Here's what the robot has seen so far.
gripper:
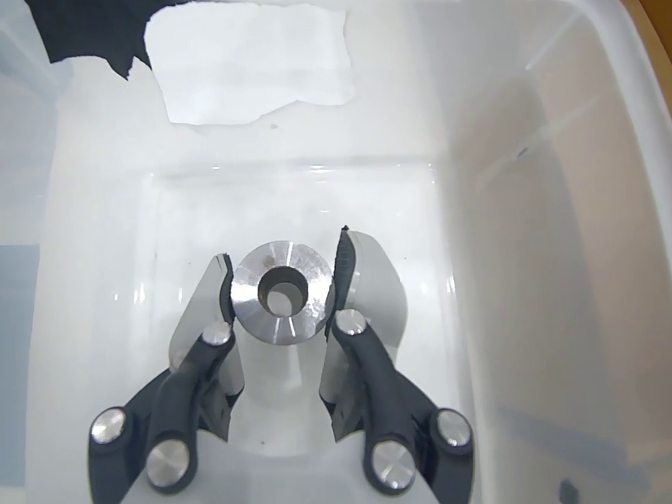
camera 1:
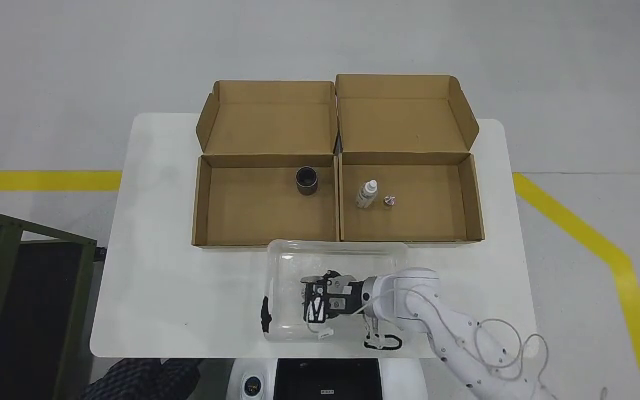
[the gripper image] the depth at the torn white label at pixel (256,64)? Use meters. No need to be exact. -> 0.11
